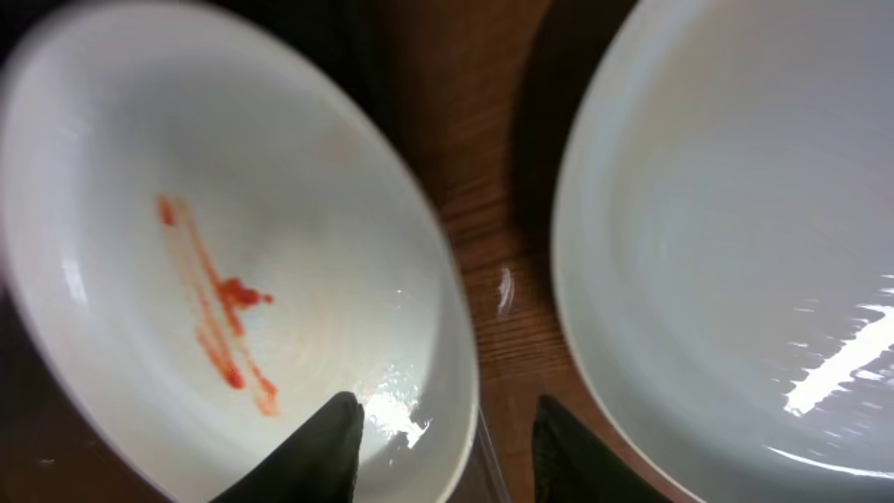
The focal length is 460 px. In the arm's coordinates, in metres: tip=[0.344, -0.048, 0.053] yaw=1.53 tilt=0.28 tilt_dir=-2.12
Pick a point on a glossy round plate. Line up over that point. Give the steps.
Glossy round plate: pixel (233, 284)
Spot straight below the gripper: (490, 298)
Gap right in the image ≈ -0.094 m
Gap up in the image ≈ 0.000 m
Image right, in the arm's axes = (cos(yaw), sin(yaw)) = (cos(1.53), sin(1.53)) = (0.041, 0.999)
Image up, in the arm's axes = (-sin(yaw), cos(yaw)) = (-0.999, 0.041)
Move = gap right × image right + gap up × image up = -0.094 × (0.041, 0.999) + 0.000 × (-0.999, 0.041) = (-0.004, -0.094) m
New position = tip + move = (0.344, -0.048) + (-0.004, -0.094) = (0.340, -0.142) m
Length of the move = √((-0.004)² + (-0.094)²) = 0.094 m
Lined up already (within 0.02 m)? 0.094 ≥ 0.02, so no
